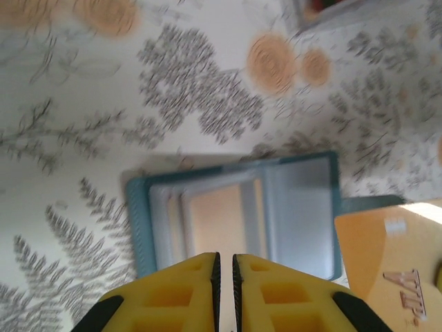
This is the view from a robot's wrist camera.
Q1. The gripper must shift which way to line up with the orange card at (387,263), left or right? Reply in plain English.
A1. Pretty sure it's right.

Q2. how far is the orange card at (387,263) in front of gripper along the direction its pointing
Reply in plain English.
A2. 1.2 in forward.

